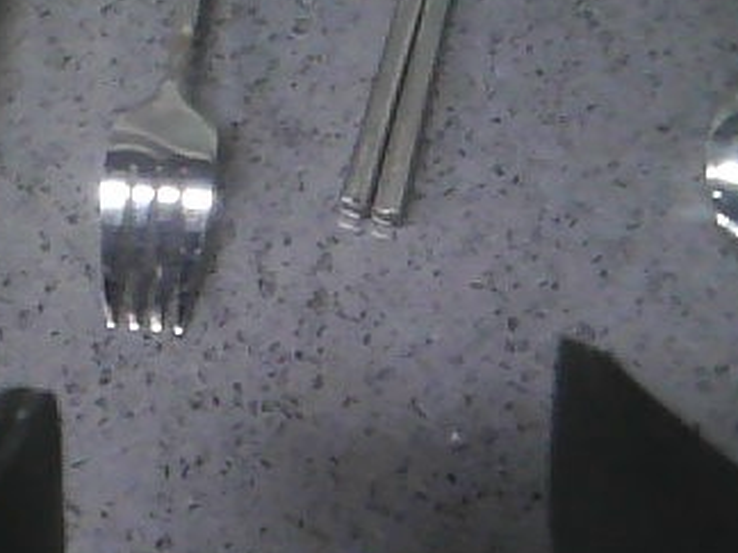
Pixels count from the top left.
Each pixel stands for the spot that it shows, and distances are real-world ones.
Q1. Determine the distance from pixel (281, 10) to pixel (397, 522).
A1. 12.1 cm

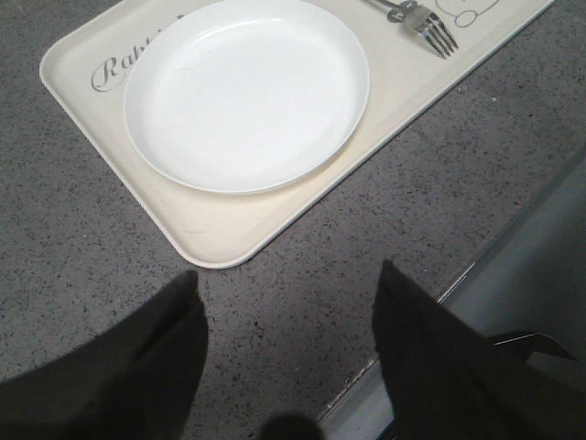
Q2. Determine the distance from pixel (131, 214) to pixel (208, 299).
A2. 8.7 cm

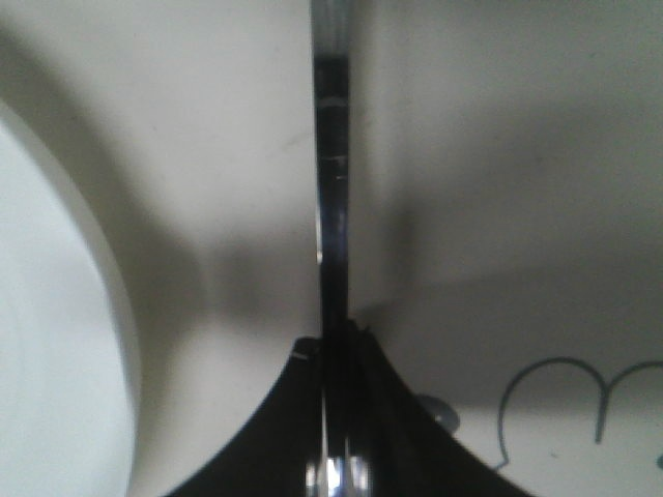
Q3. Determine the distance from pixel (210, 473) to pixel (154, 285).
A3. 7.5 cm

